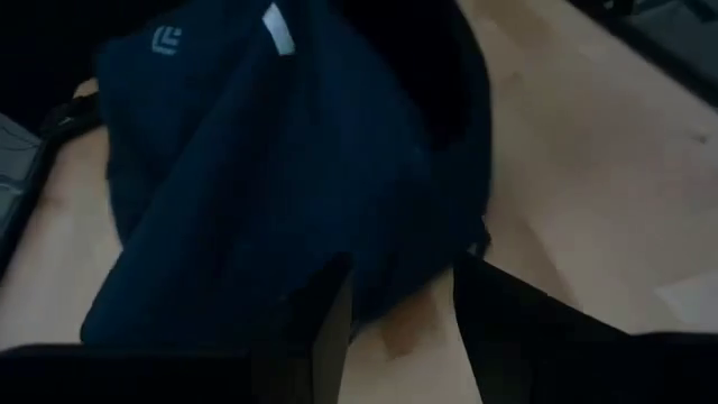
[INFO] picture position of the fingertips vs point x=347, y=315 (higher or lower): Higher.
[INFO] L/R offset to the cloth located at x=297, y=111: Left 5.4 cm.
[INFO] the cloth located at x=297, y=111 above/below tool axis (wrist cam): Up 3.1 cm.
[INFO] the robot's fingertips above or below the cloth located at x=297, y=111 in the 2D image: Below.
